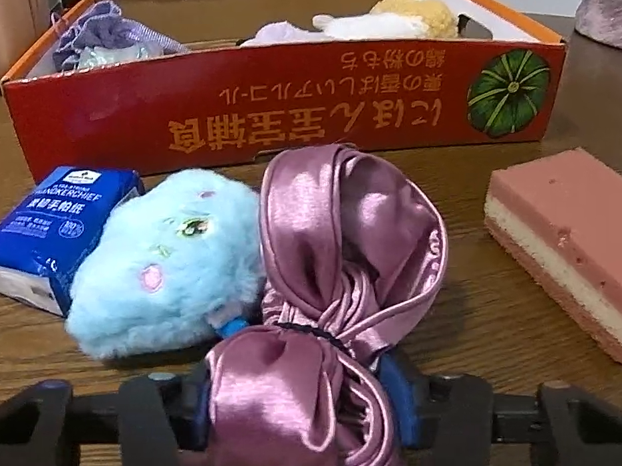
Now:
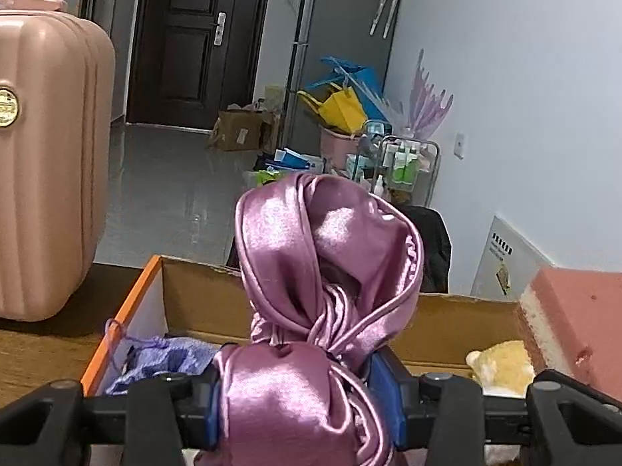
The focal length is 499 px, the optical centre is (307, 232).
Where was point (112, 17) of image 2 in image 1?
out of view
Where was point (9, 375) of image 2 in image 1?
out of view
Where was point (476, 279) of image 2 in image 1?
hidden
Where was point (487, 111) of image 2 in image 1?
out of view
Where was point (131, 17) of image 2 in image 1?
out of view
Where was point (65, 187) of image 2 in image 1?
out of view
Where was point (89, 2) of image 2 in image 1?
out of view
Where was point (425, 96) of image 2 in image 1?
out of view
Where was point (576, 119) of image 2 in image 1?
out of view
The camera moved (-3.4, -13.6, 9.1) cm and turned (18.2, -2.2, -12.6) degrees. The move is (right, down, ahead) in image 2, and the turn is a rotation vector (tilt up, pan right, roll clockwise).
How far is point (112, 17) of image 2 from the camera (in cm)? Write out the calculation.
Same point in image 1: out of view, so can't triangulate
Depth ≈ 339.1 cm
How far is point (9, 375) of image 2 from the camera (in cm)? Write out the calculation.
Same point in image 1: out of view, so can't triangulate
Depth ≈ 29.3 cm
